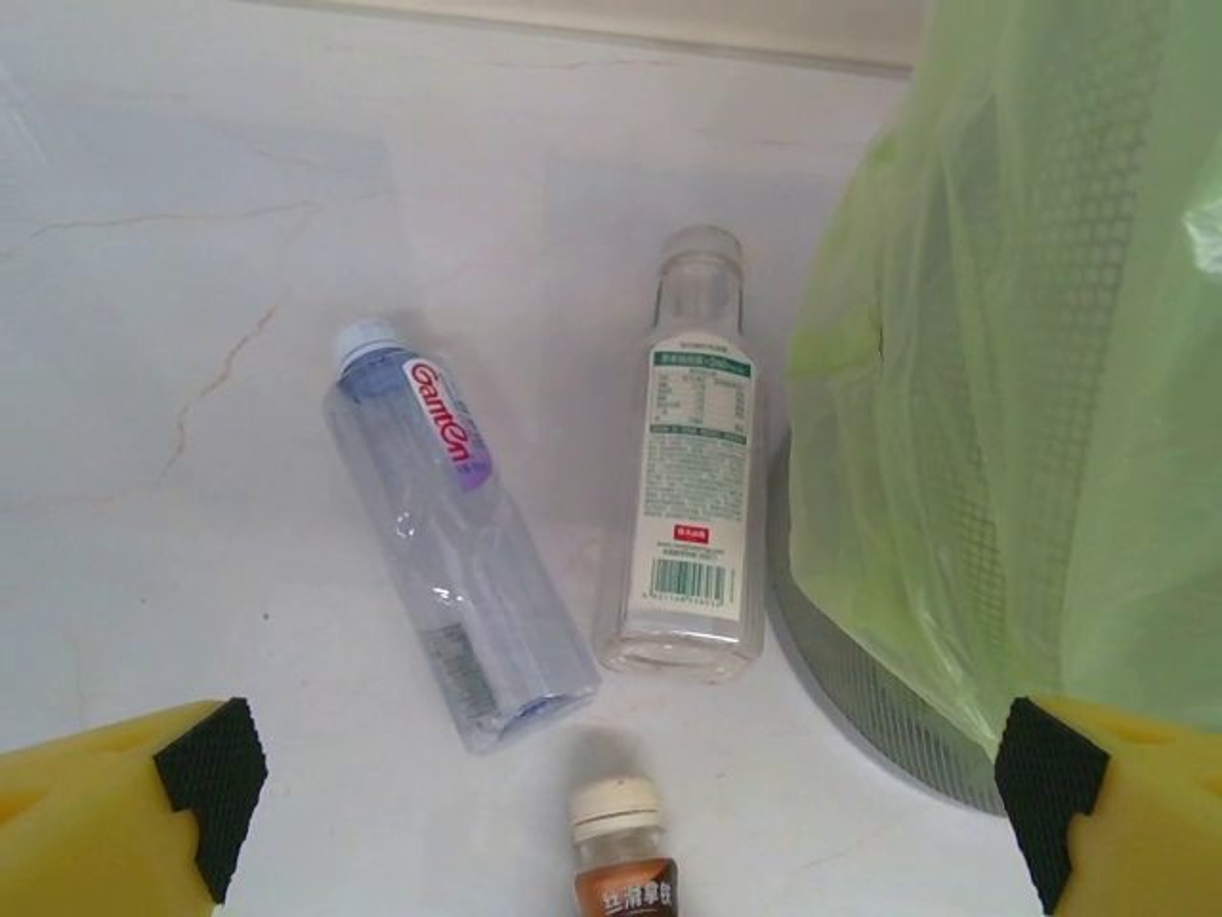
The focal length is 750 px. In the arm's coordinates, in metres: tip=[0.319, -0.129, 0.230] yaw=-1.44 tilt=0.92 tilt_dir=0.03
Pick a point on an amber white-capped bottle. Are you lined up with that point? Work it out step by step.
Amber white-capped bottle: at (621, 841)
Going straight down, the gripper lands at: (549, 804)
Offset right in the image ≈ 0.023 m
Offset up in the image ≈ -0.013 m
Image right, in the arm's axes = (cos(yaw), sin(yaw)) = (cos(-1.44), sin(-1.44)) = (0.130, -0.991)
Image up, in the arm's axes = (-sin(yaw), cos(yaw)) = (0.991, 0.130)
Move = offset right × image right + offset up × image up = 0.023 × (0.130, -0.991) + (-0.013) × (0.991, 0.130) = (-0.010, -0.024) m
Goal = tip + move = (0.319, -0.129) + (-0.010, -0.024) = (0.309, -0.153) m
Length of the move = √((-0.010)² + (-0.024)²) = 0.026 m
Lined up (within 0.02 m)? 0.026 ≥ 0.02, so no
